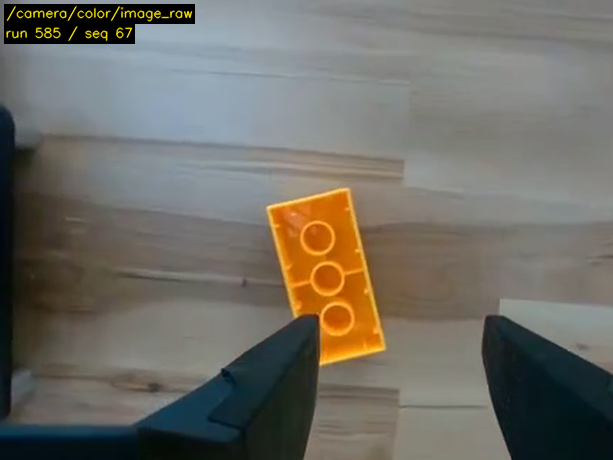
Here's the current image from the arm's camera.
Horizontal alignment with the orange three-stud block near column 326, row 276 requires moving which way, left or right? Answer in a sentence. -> Relative to the gripper, the orange three-stud block near column 326, row 276 is on the left.
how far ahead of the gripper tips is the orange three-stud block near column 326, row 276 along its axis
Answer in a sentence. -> The axial distance from the jaws to the orange three-stud block near column 326, row 276 is 6.2 cm.
